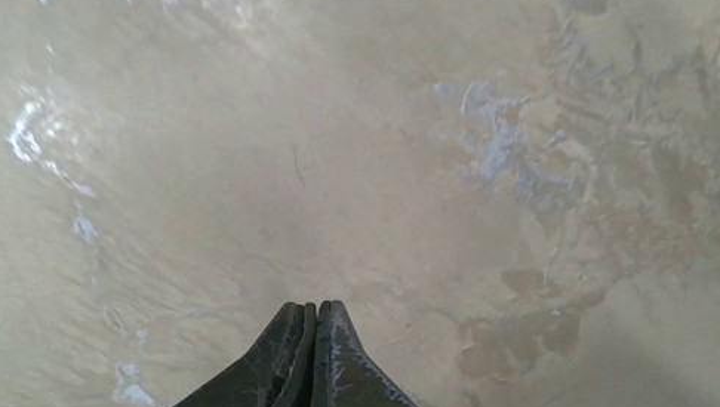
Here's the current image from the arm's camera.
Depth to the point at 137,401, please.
Approx. 20.9 centimetres.

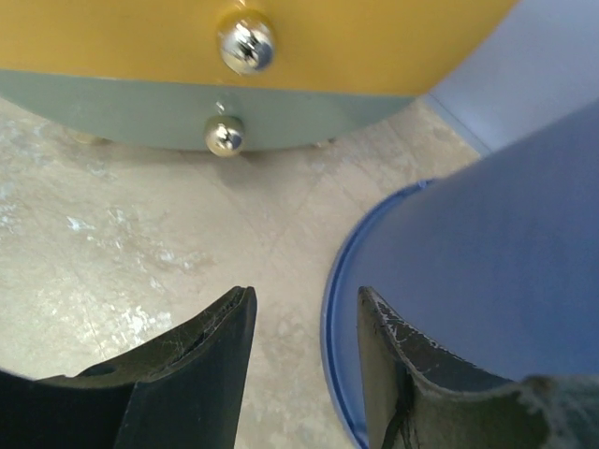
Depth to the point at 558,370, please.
Approx. 11.3 centimetres.

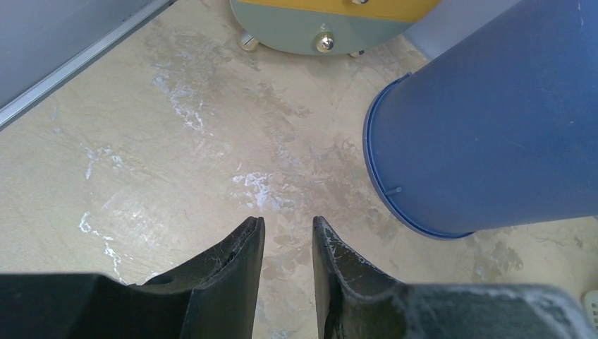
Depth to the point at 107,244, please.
Approx. 27.9 centimetres.

